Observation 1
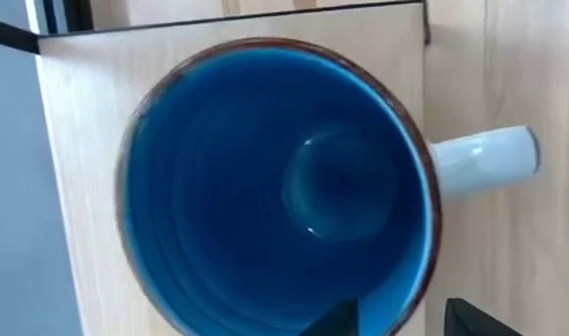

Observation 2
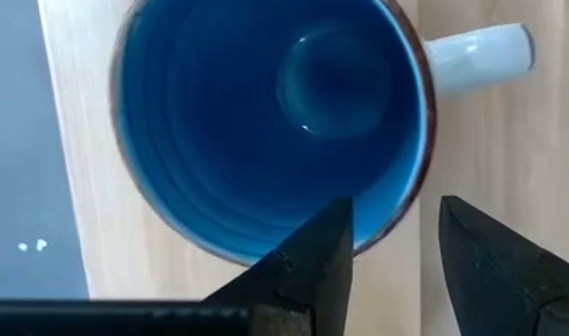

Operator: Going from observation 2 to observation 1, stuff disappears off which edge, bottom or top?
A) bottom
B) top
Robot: A
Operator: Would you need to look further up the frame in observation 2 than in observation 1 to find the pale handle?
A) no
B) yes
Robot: B
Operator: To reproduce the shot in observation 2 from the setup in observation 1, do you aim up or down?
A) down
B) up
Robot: A
